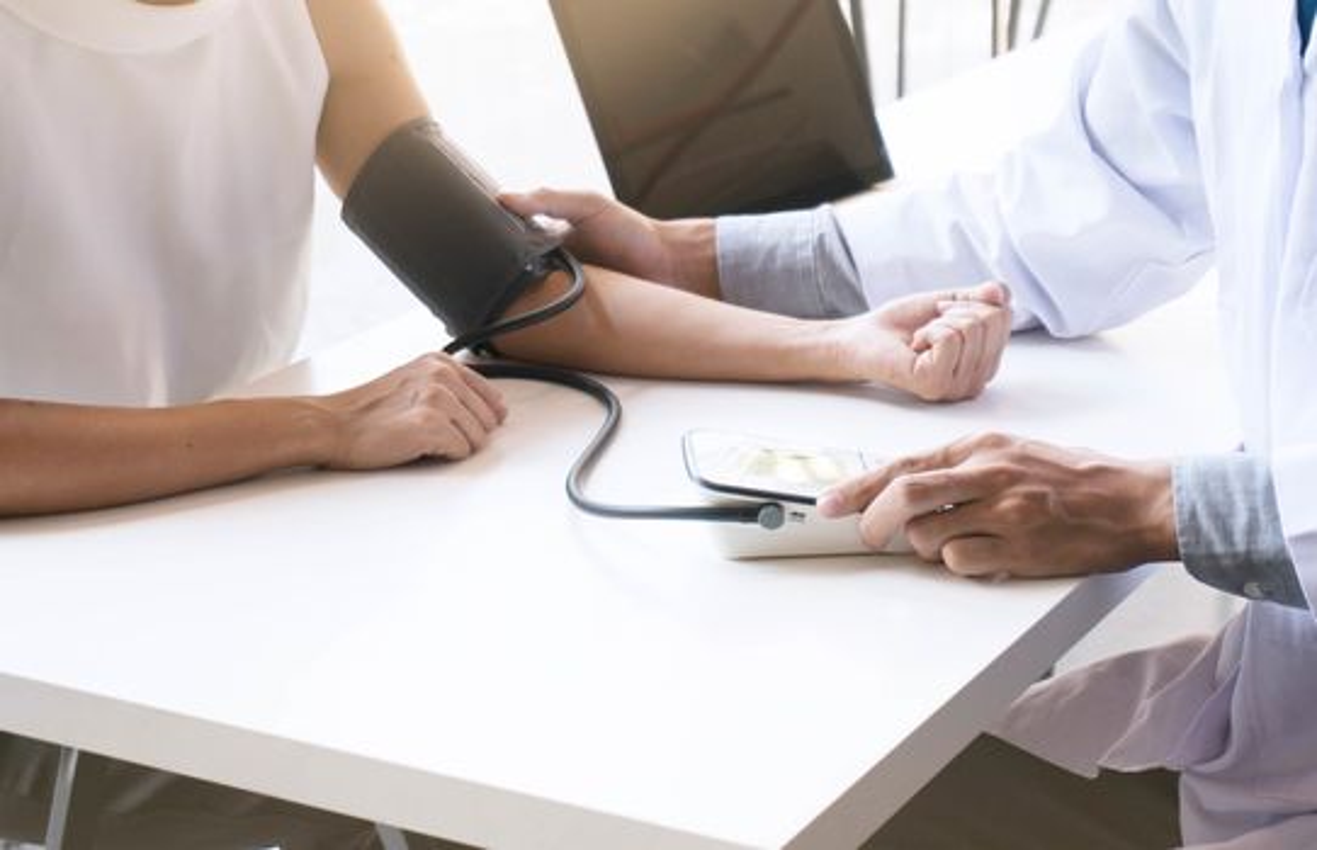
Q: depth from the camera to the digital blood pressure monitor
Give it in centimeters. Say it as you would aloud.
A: one hundred fifty-two centimetres
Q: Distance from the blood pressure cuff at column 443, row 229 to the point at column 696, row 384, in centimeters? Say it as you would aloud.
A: eighteen centimetres
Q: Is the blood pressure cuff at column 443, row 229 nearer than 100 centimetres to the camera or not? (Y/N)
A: N
